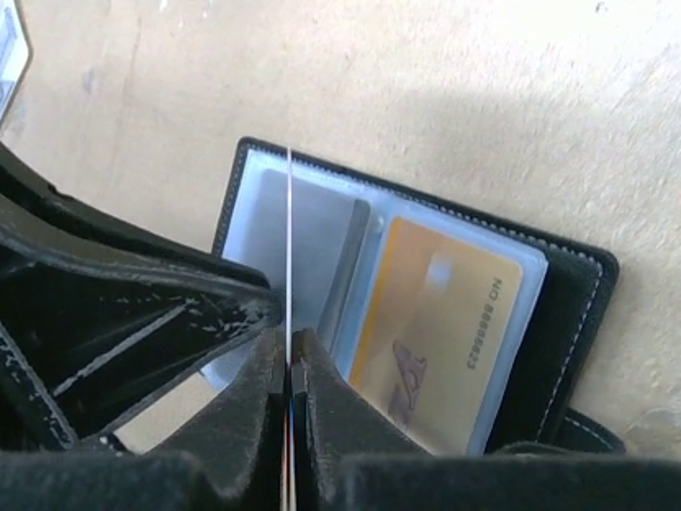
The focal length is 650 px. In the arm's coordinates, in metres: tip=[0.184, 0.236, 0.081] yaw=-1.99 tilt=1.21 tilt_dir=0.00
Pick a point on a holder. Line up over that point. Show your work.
Holder: at (570, 316)
Spot straight below the gripper: (431, 344)
Gap right in the image ≈ 0.039 m
Gap up in the image ≈ 0.005 m
Image right, in the arm's axes = (cos(yaw), sin(yaw)) = (cos(-1.99), sin(-1.99)) = (-0.407, -0.913)
Image up, in the arm's axes = (-sin(yaw), cos(yaw)) = (0.913, -0.407)
Move = gap right × image right + gap up × image up = 0.039 × (-0.407, -0.913) + 0.005 × (0.913, -0.407) = (-0.011, -0.038) m
Goal = tip + move = (0.184, 0.236) + (-0.011, -0.038) = (0.173, 0.198) m
Distance to move = √((-0.011)² + (-0.038)²) = 0.040 m
Already lined up (within 0.02 m)? 0.040 ≥ 0.02, so no
